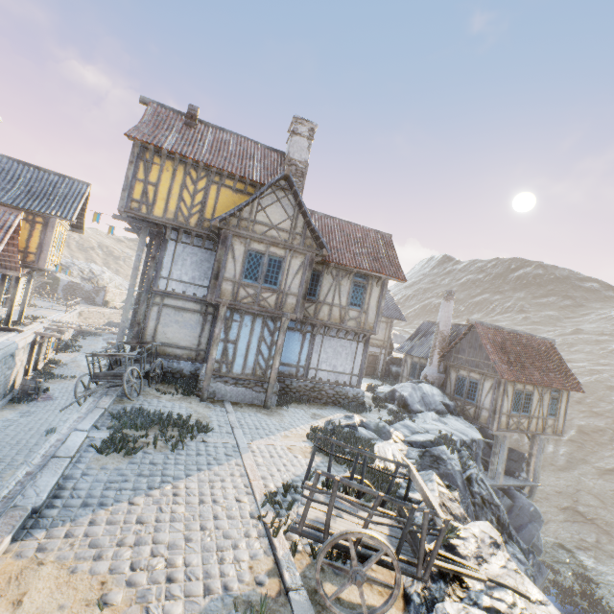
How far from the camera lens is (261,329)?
1337cm

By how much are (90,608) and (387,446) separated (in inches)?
330

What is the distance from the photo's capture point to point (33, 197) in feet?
58.1

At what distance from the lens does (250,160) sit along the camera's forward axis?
15.4 metres

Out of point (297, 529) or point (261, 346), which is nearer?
point (297, 529)

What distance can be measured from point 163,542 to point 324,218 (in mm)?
15308

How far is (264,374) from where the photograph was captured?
13391 millimetres

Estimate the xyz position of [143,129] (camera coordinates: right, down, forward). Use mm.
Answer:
(-7151, -7780, 13422)

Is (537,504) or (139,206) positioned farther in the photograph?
(537,504)

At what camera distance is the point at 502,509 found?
12.3 metres

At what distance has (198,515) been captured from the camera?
5715mm

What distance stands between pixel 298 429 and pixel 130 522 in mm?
6705

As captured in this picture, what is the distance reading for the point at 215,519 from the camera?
18.7ft

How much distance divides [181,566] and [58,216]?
20.3 meters

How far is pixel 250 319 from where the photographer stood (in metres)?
13.2

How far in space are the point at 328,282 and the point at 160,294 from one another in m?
7.86

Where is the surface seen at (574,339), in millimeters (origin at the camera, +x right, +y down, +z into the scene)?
(57060, 6864, 65562)

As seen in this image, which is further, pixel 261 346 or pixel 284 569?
pixel 261 346

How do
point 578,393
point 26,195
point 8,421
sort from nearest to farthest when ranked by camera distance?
point 8,421 → point 26,195 → point 578,393

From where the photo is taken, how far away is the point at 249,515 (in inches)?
237

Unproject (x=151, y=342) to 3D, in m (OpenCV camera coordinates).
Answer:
(-6.37, 1.47, 12.55)

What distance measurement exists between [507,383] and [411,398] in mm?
5541

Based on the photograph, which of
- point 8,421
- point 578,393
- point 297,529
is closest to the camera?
point 297,529
